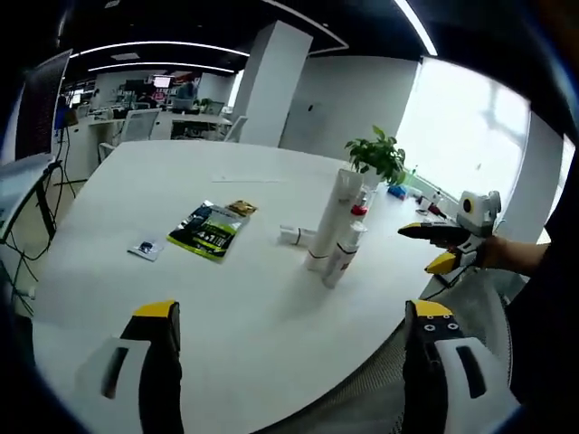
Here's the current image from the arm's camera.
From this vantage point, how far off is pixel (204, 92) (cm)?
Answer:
~486.0 cm
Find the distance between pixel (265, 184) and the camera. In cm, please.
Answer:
~63.2 cm
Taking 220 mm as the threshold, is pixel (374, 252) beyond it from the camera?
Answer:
yes
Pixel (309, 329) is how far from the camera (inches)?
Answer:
~9.2 in
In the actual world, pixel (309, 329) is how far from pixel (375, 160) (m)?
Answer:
~0.975 m
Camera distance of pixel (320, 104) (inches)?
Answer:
~121.2 in
